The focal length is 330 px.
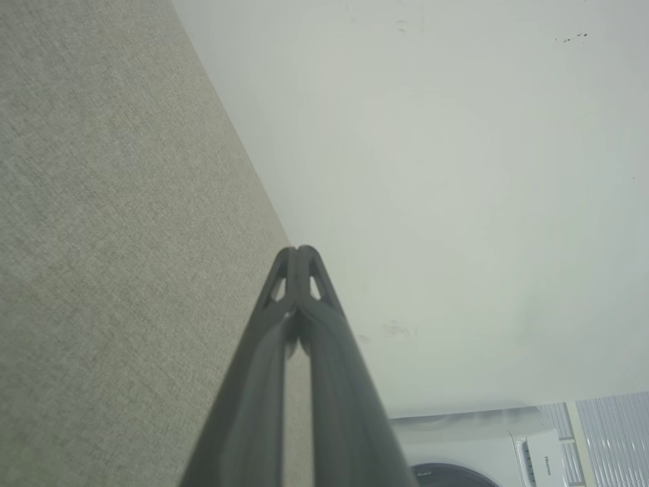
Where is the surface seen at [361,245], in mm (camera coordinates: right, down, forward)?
(85, 4, 768)

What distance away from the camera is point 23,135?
14.3cm

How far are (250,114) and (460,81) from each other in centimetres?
36.8

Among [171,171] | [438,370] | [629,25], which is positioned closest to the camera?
[171,171]

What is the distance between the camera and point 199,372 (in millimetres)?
227

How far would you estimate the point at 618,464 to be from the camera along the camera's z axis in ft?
3.480

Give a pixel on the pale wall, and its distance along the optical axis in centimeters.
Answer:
(490, 169), 64.3 centimeters

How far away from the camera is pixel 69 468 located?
0.141 meters

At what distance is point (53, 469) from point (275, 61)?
0.571 meters

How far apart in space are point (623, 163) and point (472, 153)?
295mm

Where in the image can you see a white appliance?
[469, 446]

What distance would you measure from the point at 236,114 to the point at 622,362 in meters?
1.206

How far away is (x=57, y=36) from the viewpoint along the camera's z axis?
0.170m

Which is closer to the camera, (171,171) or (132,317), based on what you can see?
(132,317)

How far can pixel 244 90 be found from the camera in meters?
0.566

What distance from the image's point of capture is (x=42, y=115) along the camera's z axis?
15.4 cm

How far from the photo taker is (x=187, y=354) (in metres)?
0.219

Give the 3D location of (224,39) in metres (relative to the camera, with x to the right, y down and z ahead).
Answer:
(-0.163, -0.335, 0.519)

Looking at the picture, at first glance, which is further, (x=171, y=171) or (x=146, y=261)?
(x=171, y=171)
